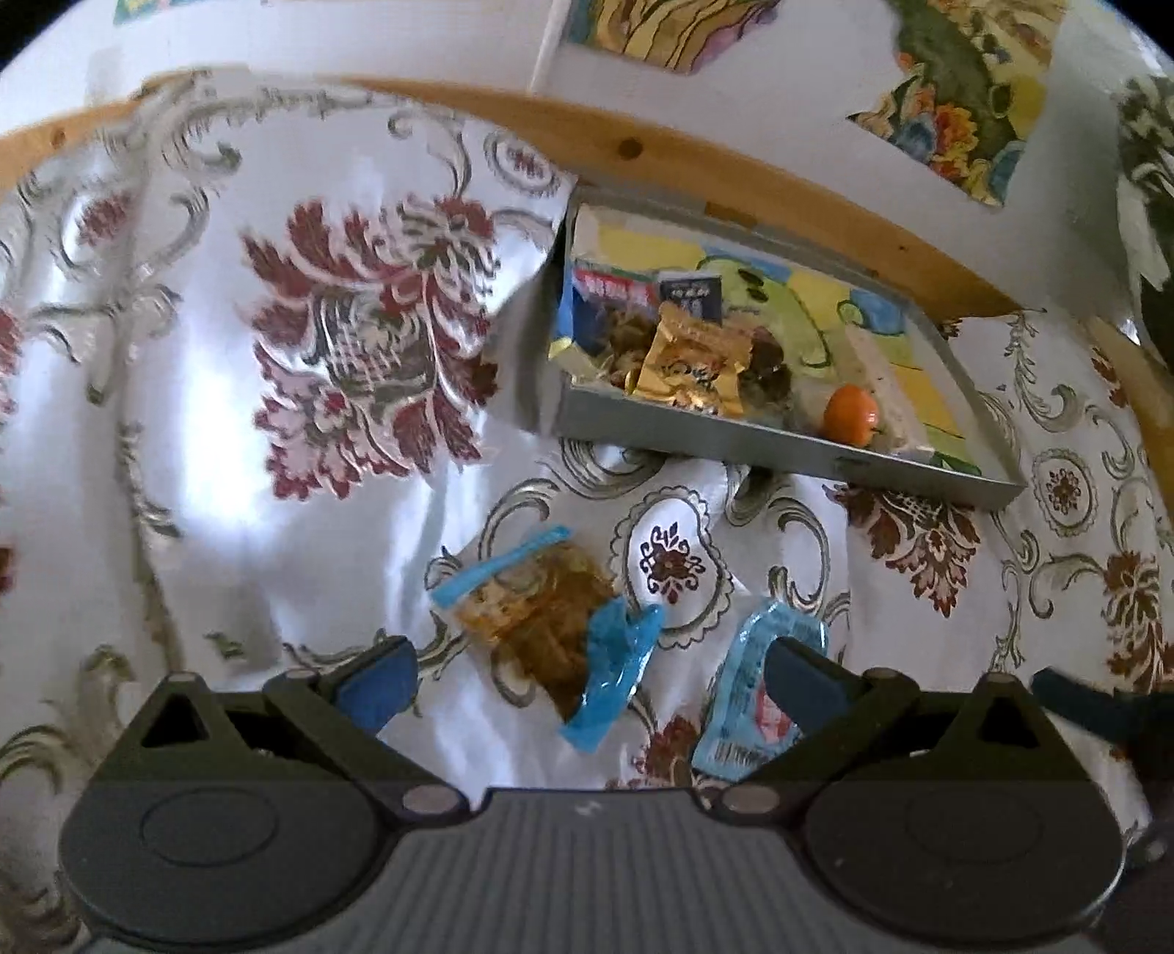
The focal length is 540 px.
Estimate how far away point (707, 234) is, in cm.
42.5
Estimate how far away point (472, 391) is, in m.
0.27
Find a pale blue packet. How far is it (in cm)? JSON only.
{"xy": [748, 730], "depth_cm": 22.0}
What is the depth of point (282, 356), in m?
0.20
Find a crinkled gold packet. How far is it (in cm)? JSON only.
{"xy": [695, 362], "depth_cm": 28.1}
